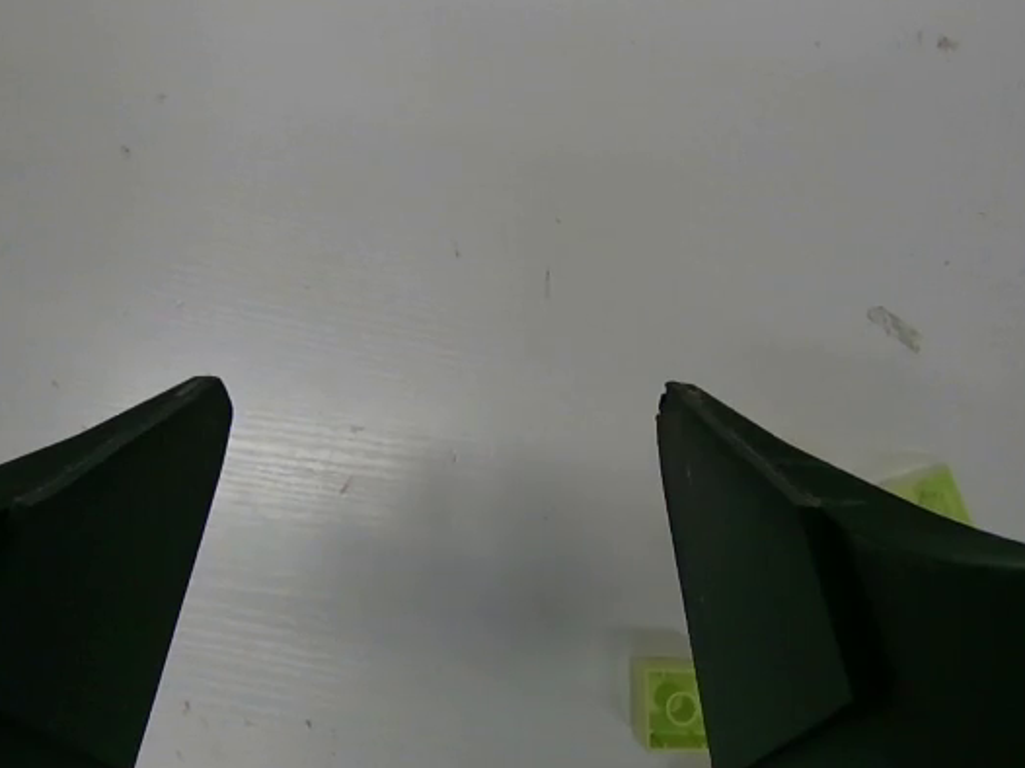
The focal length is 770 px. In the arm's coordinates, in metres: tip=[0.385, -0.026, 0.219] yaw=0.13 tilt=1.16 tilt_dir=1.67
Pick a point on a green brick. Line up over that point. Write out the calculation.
Green brick: at (667, 716)
Where the gripper would land: (413, 473)
Offset right in the image ~ 0.105 m
Offset up in the image ~ -0.096 m
Image right, in the arm's axes = (cos(yaw), sin(yaw)) = (cos(0.13), sin(0.13)) = (0.992, 0.130)
Image up, in the arm's axes = (-sin(yaw), cos(yaw)) = (-0.130, 0.992)
Move = offset right * image right + offset up * image up = 0.105 * (0.992, 0.130) + (-0.096) * (-0.130, 0.992) = (0.117, -0.082) m
New position = tip + move = (0.385, -0.026) + (0.117, -0.082) = (0.502, -0.108) m
Distance to move = sqrt(0.117**2 + (-0.082)**2) = 0.143 m
Already lined up (within 0.02 m)? 0.143 >= 0.02, so no
